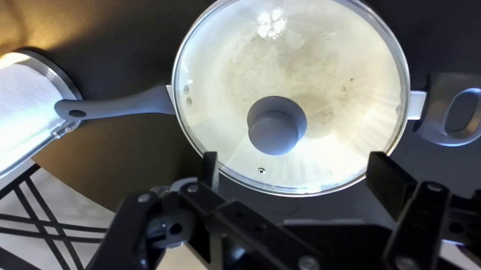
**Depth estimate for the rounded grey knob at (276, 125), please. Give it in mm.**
276 mm

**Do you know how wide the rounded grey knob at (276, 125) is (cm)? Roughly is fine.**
6 cm

